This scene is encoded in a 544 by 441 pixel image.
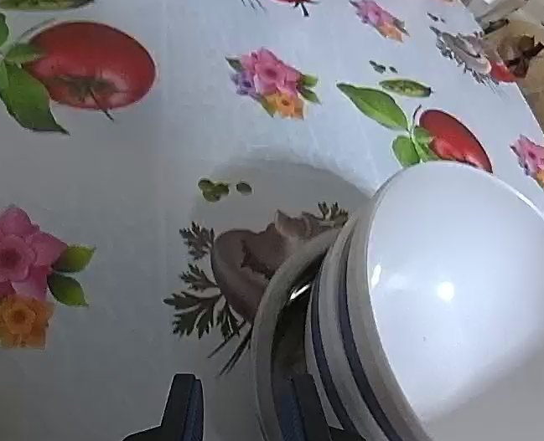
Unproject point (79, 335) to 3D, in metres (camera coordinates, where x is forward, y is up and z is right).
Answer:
(0.171, -0.041, -0.068)

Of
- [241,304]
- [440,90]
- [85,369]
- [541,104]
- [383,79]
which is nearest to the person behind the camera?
[85,369]

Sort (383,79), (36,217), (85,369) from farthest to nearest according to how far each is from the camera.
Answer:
(383,79) → (36,217) → (85,369)

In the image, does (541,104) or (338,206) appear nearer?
(338,206)

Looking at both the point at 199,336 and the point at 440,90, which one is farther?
the point at 440,90

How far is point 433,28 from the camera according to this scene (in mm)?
448

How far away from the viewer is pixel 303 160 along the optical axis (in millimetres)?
267

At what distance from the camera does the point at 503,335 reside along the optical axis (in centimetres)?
17.4

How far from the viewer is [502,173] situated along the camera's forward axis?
0.360 metres

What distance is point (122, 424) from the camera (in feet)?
0.530

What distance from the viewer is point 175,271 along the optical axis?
0.661ft

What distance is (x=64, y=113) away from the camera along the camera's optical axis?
21.7cm

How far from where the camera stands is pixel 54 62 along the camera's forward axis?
0.231m

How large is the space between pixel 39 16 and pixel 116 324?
17.6 cm

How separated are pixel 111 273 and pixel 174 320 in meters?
0.030

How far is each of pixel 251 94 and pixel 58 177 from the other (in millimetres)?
120

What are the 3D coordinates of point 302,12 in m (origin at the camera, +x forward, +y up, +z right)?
(0.352, 0.151, 0.023)

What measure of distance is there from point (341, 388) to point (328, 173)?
0.523 feet

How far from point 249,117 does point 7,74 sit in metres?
0.124

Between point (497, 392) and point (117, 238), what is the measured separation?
155mm

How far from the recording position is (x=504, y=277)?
0.180m

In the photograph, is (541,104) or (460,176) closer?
(460,176)

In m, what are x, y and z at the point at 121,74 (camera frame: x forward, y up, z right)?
(0.244, 0.074, -0.074)
